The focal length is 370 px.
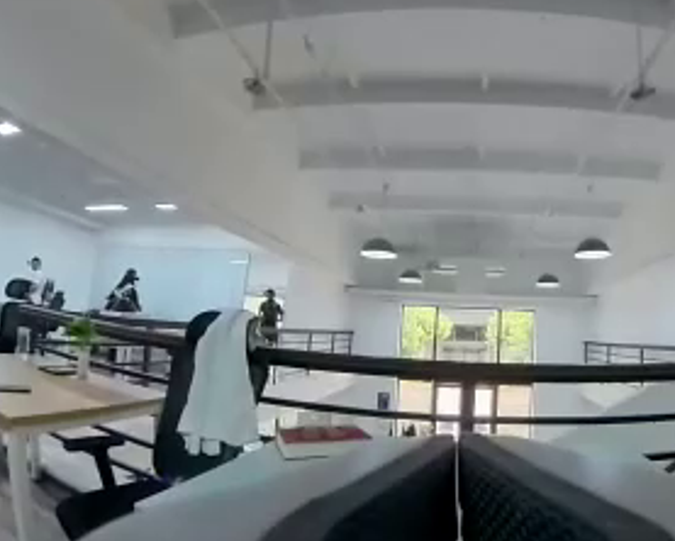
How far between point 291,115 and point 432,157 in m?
2.157

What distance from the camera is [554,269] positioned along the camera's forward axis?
6443 millimetres

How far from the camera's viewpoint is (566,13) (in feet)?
6.802

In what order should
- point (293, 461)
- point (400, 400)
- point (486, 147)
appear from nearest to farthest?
point (293, 461)
point (486, 147)
point (400, 400)

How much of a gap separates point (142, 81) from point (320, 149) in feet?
10.099

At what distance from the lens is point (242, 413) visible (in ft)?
4.411

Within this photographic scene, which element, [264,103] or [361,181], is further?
[361,181]

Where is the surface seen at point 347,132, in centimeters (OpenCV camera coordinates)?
(8.1, -198.2, 519.6)

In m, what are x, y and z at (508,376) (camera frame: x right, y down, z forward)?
(0.672, 0.445, 1.346)

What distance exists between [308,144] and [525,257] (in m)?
4.624

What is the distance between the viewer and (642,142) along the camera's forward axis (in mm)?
3676

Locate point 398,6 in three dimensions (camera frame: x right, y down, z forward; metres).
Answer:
(0.361, -2.100, 2.524)

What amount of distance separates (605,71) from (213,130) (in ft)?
14.603

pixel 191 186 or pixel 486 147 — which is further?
pixel 486 147

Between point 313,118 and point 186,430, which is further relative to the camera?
point 313,118

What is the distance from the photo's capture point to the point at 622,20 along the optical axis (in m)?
1.917

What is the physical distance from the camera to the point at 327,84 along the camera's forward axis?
419.9cm

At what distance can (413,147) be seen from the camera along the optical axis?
5.330 meters

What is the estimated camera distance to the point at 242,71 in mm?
3905

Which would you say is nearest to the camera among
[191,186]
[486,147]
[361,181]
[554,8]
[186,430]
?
[186,430]

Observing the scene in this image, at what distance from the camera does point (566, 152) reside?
4476mm

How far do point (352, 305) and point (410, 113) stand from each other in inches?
171.25

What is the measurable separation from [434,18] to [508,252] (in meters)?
5.070
